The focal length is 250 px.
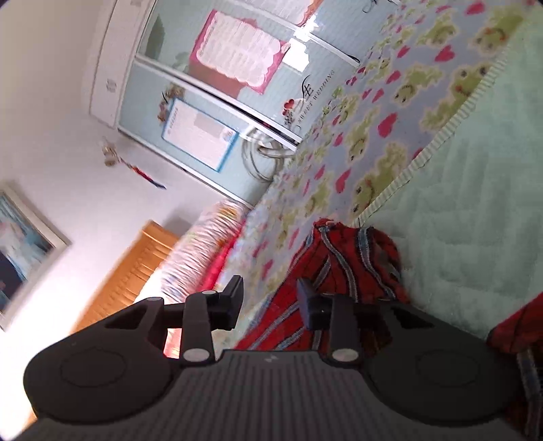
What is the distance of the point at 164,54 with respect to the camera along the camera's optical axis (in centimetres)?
139.0

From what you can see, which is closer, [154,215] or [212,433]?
[212,433]

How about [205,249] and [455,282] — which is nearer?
[455,282]

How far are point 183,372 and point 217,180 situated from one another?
6.382ft

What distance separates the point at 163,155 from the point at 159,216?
628 mm

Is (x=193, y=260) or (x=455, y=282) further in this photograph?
(x=193, y=260)

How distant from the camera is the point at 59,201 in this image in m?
1.275

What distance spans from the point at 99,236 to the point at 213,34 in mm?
1500

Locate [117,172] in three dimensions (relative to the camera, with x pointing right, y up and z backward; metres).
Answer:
(-1.231, 0.446, -1.644)

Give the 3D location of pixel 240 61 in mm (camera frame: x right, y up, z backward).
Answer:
(-225, 1064, -1328)

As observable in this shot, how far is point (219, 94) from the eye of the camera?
149.7 centimetres

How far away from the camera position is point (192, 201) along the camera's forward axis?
70.87 inches

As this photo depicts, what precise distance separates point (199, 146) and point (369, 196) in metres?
1.822

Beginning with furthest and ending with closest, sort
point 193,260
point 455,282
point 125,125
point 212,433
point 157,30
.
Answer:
1. point 125,125
2. point 157,30
3. point 193,260
4. point 455,282
5. point 212,433

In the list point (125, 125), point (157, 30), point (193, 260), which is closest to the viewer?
point (193, 260)

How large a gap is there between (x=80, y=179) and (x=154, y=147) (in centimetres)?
69.4

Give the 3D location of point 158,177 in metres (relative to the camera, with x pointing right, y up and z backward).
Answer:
(-0.913, 0.410, -1.786)

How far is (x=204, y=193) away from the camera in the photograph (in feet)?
6.182

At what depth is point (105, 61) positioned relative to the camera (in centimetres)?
146.2

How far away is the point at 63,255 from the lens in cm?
111.5

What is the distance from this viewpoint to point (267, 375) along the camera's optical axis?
52mm

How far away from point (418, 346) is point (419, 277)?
0.050 m

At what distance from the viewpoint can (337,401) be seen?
1.69 inches
